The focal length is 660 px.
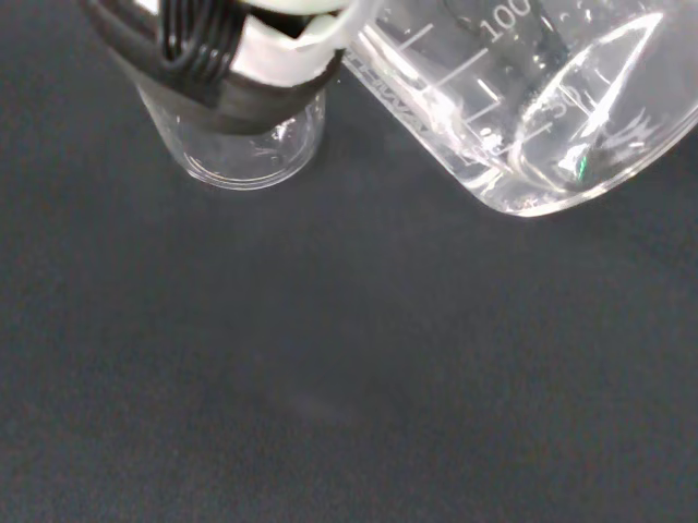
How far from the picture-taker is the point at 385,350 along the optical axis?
24.0cm

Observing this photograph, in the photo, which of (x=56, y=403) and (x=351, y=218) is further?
(x=351, y=218)

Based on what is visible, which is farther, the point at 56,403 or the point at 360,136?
the point at 360,136

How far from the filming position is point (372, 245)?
253 millimetres

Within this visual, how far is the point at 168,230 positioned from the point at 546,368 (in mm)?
148

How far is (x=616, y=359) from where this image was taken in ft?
0.80

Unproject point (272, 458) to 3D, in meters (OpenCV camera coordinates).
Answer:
(-0.027, 0.067, 0.227)

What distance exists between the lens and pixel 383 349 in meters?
0.24

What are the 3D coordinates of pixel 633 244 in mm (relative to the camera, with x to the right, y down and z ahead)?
(107, -7, 257)

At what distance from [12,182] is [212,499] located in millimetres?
141

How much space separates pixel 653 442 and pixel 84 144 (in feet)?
0.78

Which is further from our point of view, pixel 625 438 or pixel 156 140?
pixel 156 140

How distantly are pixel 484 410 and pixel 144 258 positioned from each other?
0.14 m

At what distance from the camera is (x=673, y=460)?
0.760 ft

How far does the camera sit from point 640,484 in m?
0.23

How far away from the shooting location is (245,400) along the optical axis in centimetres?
23.2

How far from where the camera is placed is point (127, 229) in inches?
9.88

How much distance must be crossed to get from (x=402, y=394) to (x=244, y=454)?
5.8 cm

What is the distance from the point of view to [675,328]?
9.72 inches

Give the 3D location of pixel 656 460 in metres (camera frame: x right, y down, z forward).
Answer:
(0.105, 0.068, 0.232)

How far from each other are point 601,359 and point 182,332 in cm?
15.1
